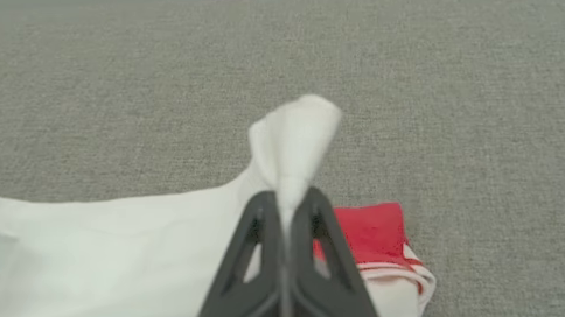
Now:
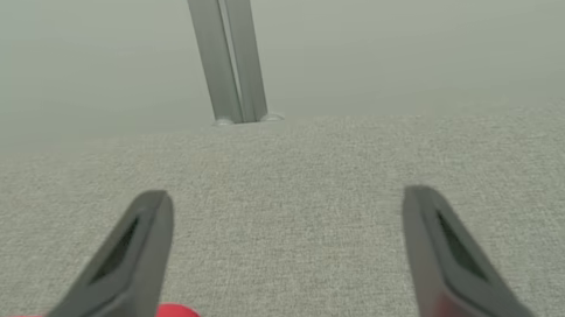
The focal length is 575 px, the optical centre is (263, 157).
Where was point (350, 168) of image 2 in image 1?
[275, 76]
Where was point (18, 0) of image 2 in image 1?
out of view
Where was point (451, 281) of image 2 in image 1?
on the gripper
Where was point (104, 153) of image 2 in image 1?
[5, 36]
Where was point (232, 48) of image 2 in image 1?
out of view
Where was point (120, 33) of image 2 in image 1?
out of view
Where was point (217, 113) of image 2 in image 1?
out of view
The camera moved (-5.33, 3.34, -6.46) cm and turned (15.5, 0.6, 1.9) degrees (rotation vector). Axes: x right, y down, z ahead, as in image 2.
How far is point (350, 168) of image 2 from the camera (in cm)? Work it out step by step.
Match in image 1: (275, 76)
Lens distortion: small
Without the rotation = (275, 76) rotated by (-15.5, -0.6, -1.9) degrees = (269, 232)
Shift in x = 269 - 350 = -81 px
Pixels from centre = 269 - 263 = 6 px
Depth = (focal length · move right - pixels from centre · move ahead) / shift = (575 · (-5.33) - 6 · (-6.46)) / (-81) = (-3064.75 - (-38.76)) / (-81) = -3025.99 / (-81) = 37.4 cm
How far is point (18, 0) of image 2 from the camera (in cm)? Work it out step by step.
Match in image 1: out of view, so can't triangulate
Depth by eye ≈ 73.8 cm
